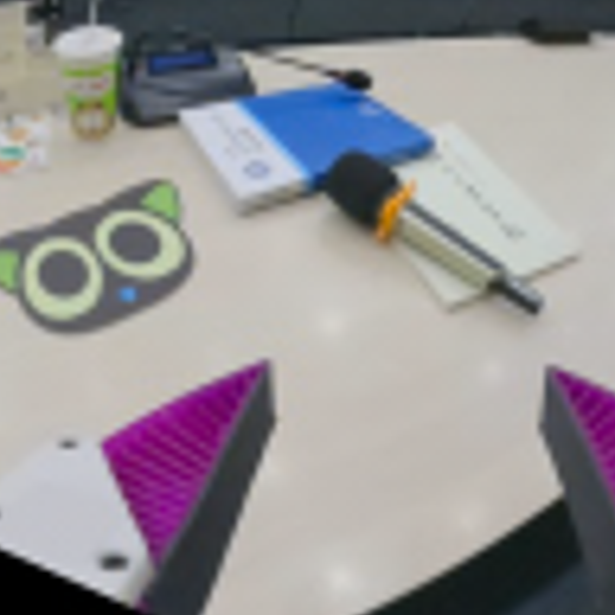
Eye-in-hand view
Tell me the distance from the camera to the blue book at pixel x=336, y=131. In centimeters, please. 71.3 cm
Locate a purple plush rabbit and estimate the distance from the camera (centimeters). purple plush rabbit not visible
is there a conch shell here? no
